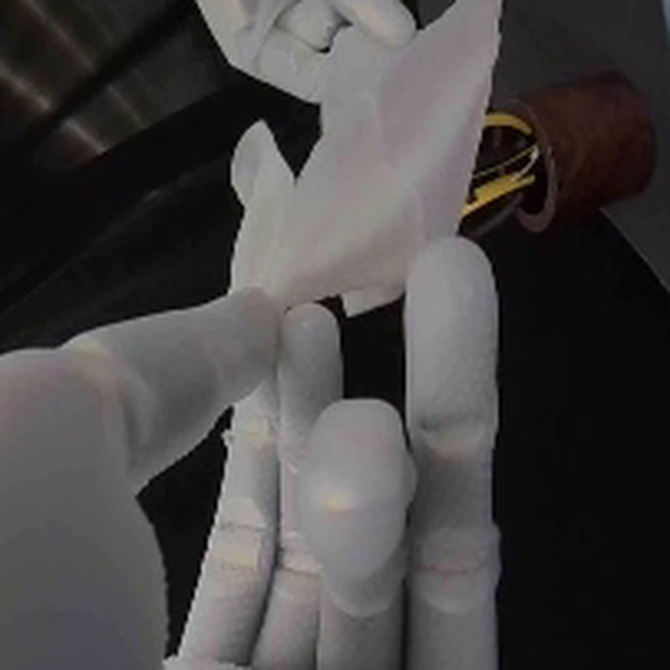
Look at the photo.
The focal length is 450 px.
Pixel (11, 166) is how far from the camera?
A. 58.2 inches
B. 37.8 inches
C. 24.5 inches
B.
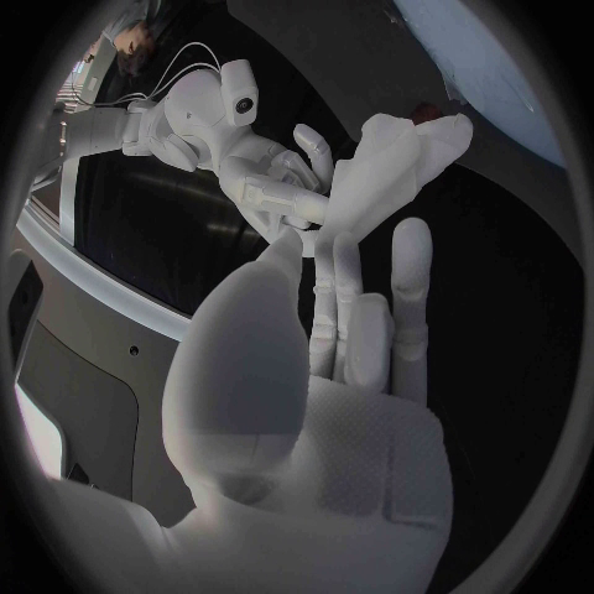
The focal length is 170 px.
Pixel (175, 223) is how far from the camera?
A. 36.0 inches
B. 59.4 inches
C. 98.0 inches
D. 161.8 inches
A.
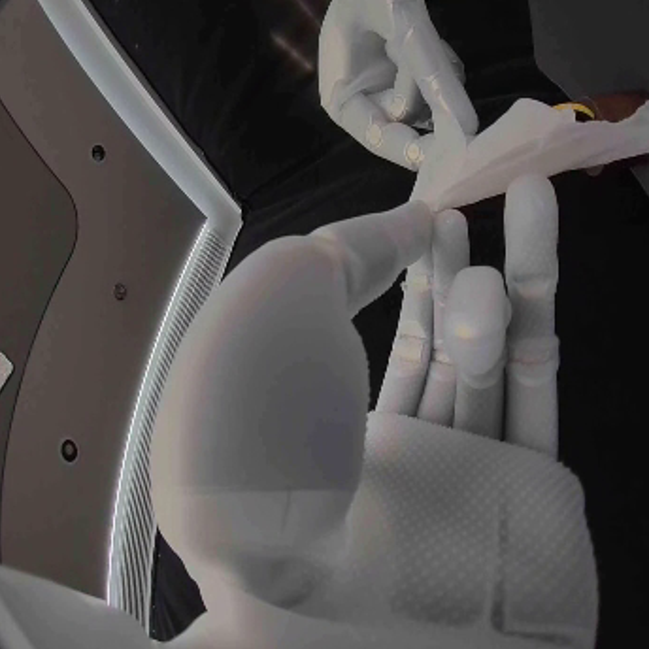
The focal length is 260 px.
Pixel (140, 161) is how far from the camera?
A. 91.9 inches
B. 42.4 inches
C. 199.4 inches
B.
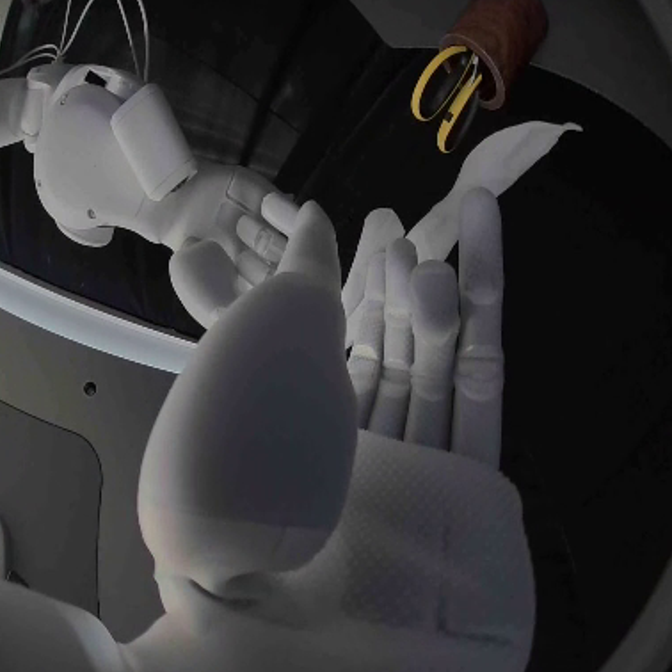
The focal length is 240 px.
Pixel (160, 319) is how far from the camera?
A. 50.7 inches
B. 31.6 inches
A.
